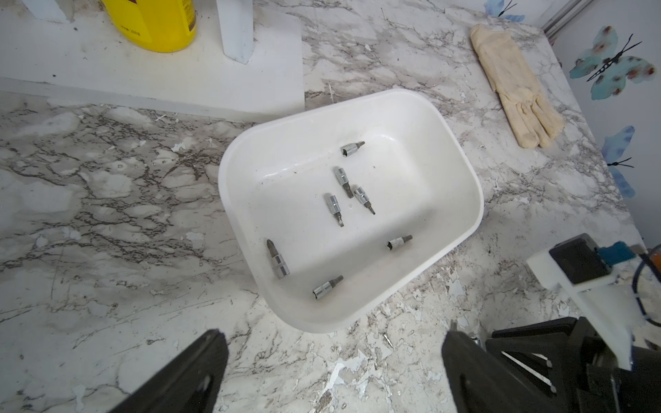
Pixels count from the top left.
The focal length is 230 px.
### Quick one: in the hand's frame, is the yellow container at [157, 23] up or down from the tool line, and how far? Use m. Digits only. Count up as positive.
0.134

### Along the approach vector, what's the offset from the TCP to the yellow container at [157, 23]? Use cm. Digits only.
19.1

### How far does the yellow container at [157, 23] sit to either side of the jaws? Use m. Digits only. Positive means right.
-0.156

